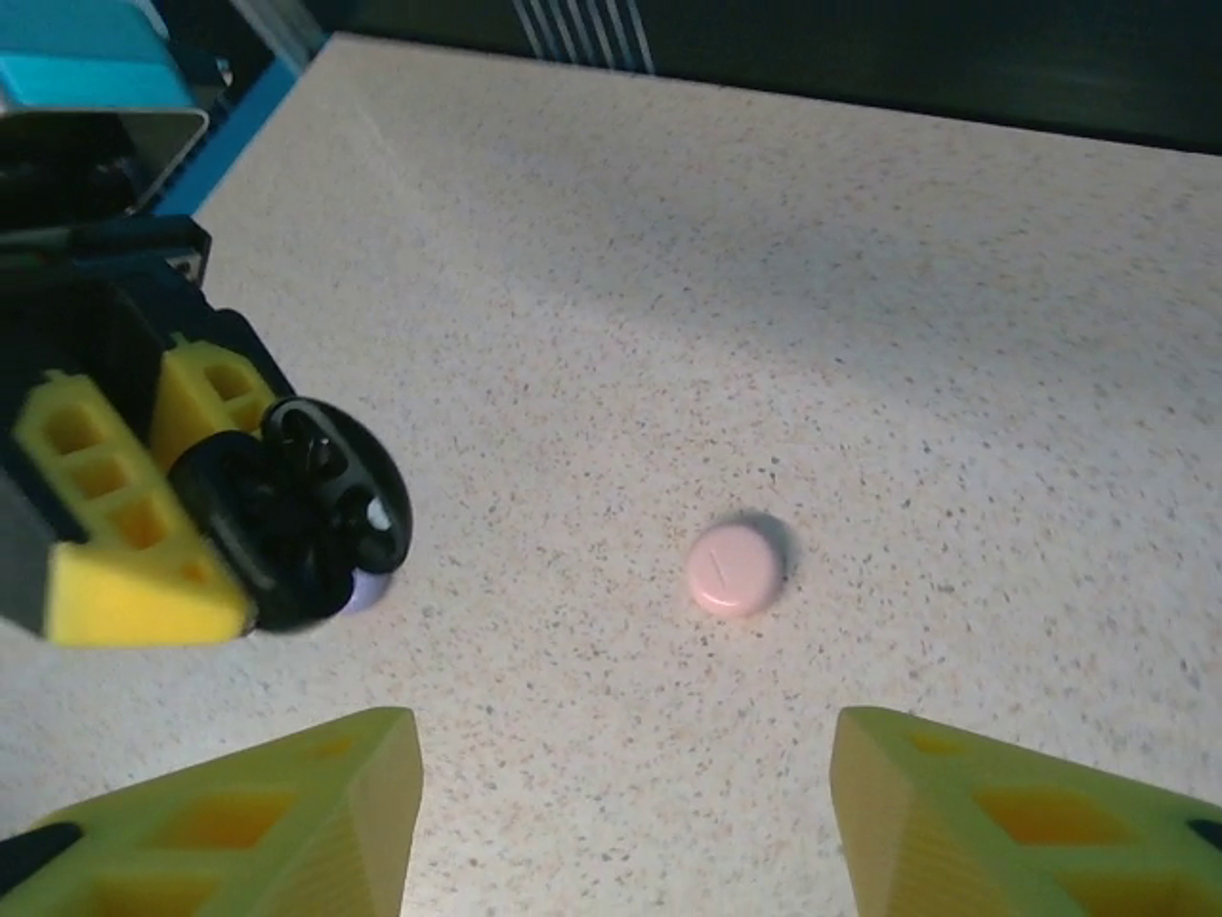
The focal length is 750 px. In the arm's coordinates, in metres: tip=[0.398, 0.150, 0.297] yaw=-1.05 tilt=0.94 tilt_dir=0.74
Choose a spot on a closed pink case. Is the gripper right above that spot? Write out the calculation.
Closed pink case: pixel (736, 568)
Where the gripper would land: (805, 804)
Error right in the picture ≈ -0.021 m
Error up in the picture ≈ 0.109 m
Picture right, in the arm's axes = (cos(yaw), sin(yaw)) = (cos(-1.05), sin(-1.05)) = (0.498, -0.867)
Picture up, in the arm's axes = (-sin(yaw), cos(yaw)) = (0.867, 0.498)
Move = error right × picture right + error up × picture up = -0.021 × (0.498, -0.867) + 0.109 × (0.867, 0.498) = (0.084, 0.072) m
Target = tip + move = (0.398, 0.150) + (0.084, 0.072) = (0.482, 0.222) m
Distance to move = √(0.084² + 0.072²) = 0.111 m
Lined up (within 0.02 m)? 0.111 ≥ 0.02, so no
